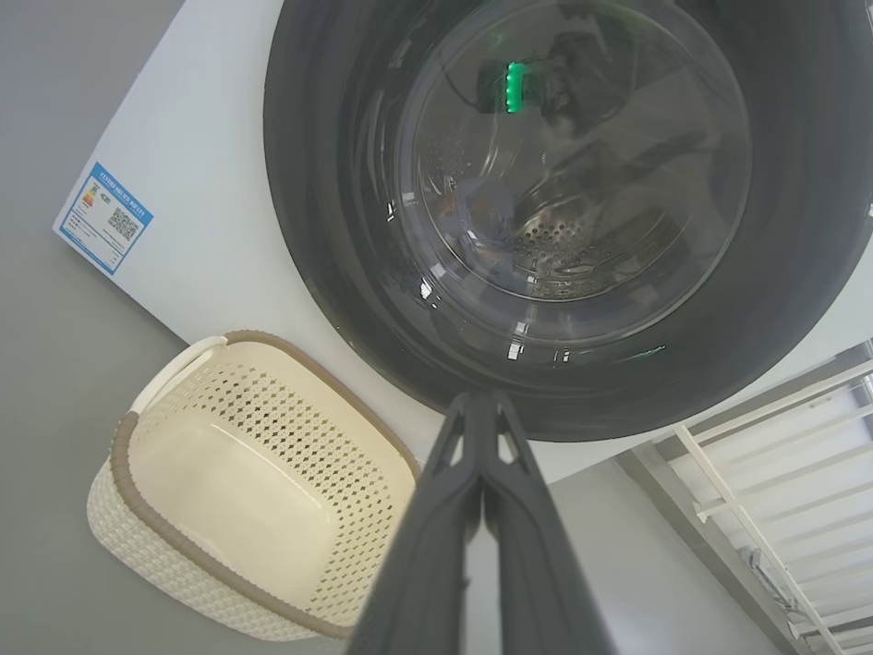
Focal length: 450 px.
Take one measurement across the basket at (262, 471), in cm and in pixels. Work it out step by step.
Real span ≈ 23.7 cm
Opposite edges: (195, 607), (316, 364)
Span in the image = sqrt((316 - 195)^2 + (607 - 364)^2) = 271 px
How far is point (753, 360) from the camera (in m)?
0.38
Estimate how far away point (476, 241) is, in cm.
42.0
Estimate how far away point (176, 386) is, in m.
0.37
